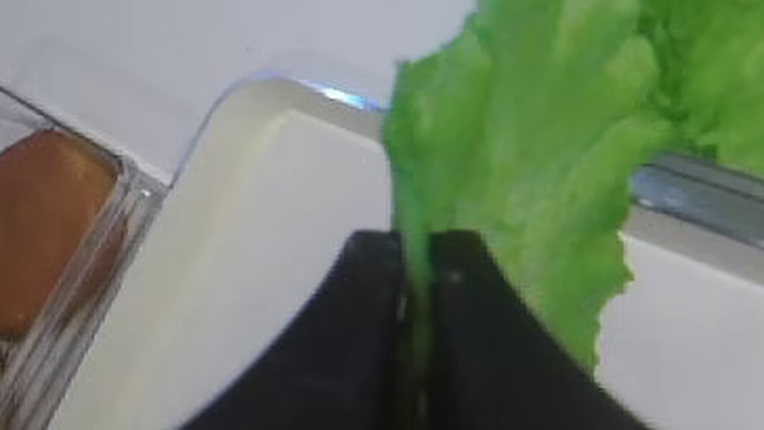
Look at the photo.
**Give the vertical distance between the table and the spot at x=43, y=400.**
approx. 1.7 centimetres

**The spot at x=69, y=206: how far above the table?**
approx. 2.4 centimetres

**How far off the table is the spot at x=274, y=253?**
approx. 0.0 centimetres

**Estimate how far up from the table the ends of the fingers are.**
approx. 23.9 centimetres

